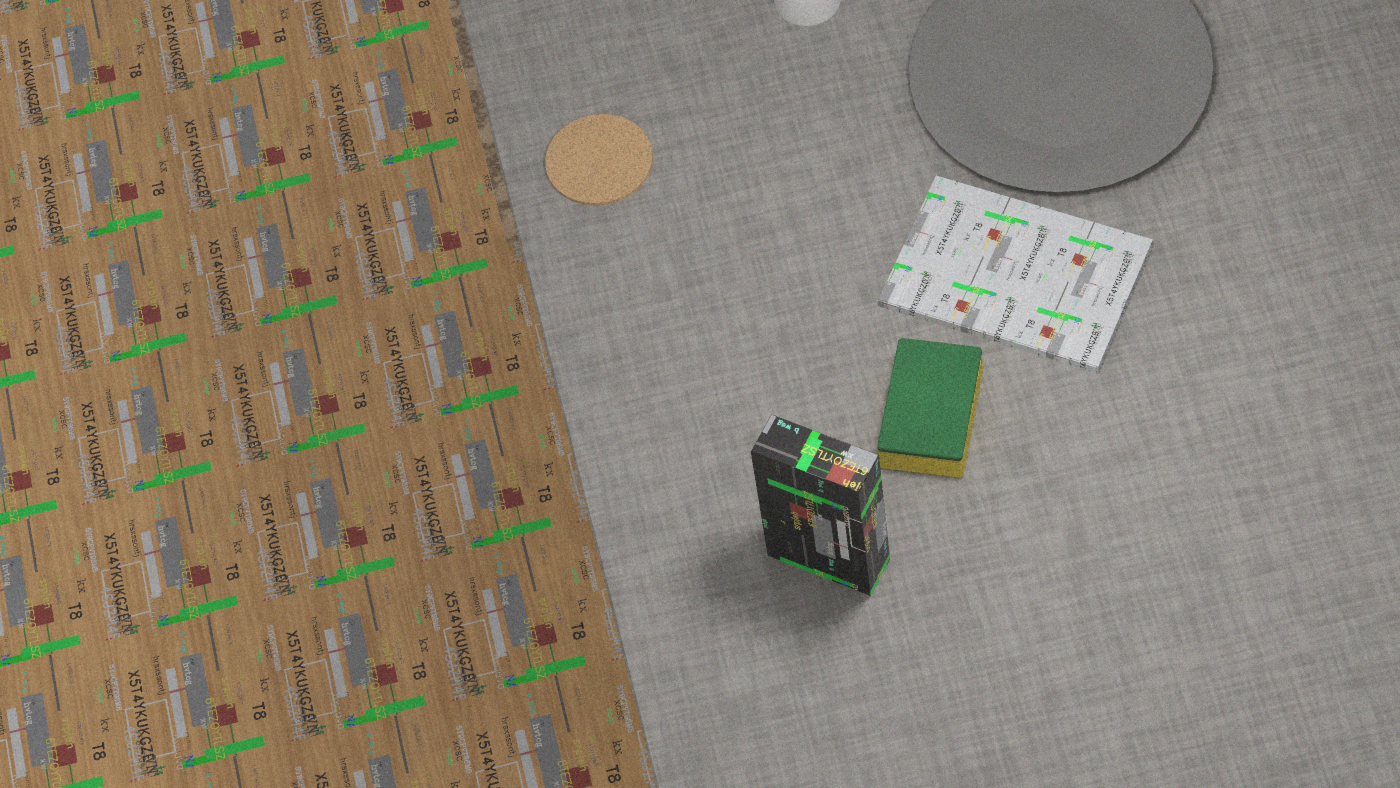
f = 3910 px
Input: i need the depth for the sponge at pixel (x=930, y=407)
a. 0.41 m
b. 1.63 m
c. 3.24 m
d. 0.82 m
Output: c
Input: Is the book at pixel (x=1016, y=273) in excess of 2 m from the lens?
a. Yes
b. No
Output: a
Input: distance camera the plate at pixel (x=1060, y=86)
a. 30.32 m
b. 14.67 m
c. 7.09 m
d. 3.43 m
Output: d
Input: depth of the coaster at pixel (x=599, y=159)
a. 6.53 m
b. 3.44 m
Output: b
